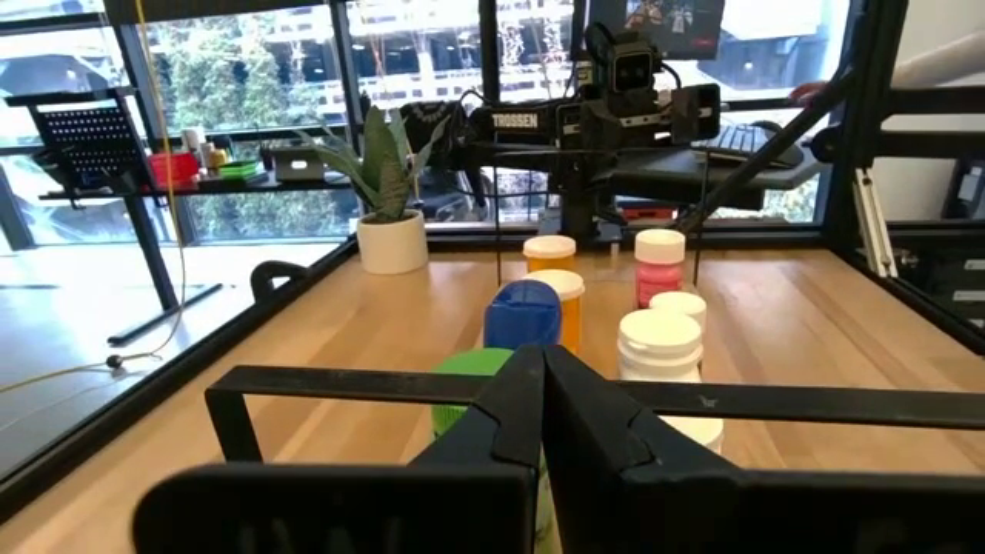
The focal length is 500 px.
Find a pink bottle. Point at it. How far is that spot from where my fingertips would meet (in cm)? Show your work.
Where the fingertips would meet: at (542, 368), depth ≈ 11.0 cm
Pink bottle: at (657, 240), depth ≈ 41.6 cm
Ahead = object depth − fingertip depth = 41.6 − 11.0 = 30.6 cm
Right of the fingertips ≈ 12.4 cm
Down from the fingertips ≈ -5.3 cm
Straight-line distance = √(ahead² + right² + down²) = √(30.6² + 12.4² + (-5.3)²) = 33.4 cm
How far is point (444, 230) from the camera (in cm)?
83.8
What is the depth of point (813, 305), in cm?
50.0
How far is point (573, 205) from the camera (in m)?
0.752
